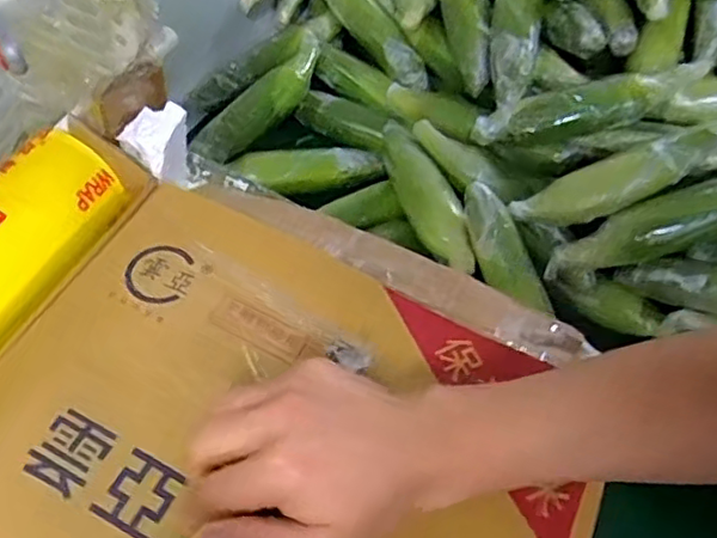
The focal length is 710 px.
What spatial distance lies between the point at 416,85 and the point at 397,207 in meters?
0.21

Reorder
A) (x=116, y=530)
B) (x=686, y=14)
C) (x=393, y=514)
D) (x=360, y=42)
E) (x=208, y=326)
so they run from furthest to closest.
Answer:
(x=360, y=42)
(x=686, y=14)
(x=208, y=326)
(x=116, y=530)
(x=393, y=514)

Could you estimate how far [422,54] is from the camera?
923 millimetres

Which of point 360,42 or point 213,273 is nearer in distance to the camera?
point 213,273

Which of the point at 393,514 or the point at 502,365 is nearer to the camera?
the point at 393,514

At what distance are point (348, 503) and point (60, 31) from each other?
362mm

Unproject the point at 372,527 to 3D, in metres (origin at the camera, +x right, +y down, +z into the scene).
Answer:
(0.006, 0.109, 0.297)

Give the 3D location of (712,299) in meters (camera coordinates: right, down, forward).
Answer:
(0.346, 0.030, 0.715)

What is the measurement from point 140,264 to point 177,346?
0.212ft

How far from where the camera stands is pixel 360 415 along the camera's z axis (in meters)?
0.33

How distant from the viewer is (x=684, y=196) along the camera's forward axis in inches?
28.52

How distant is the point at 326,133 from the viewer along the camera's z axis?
3.033ft

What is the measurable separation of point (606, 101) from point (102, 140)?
20.87 inches

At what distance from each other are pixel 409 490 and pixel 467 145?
551 millimetres

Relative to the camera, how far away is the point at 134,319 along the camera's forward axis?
0.41 m

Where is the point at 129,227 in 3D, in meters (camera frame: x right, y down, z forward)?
(-0.149, -0.027, 0.451)

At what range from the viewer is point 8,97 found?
533mm

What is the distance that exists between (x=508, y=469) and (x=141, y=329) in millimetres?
220

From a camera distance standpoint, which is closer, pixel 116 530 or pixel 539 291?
pixel 116 530

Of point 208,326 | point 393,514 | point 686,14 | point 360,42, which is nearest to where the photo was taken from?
point 393,514

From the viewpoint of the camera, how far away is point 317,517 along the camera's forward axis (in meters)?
0.29

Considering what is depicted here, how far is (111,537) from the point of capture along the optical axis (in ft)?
1.11

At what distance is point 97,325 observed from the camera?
0.41 metres
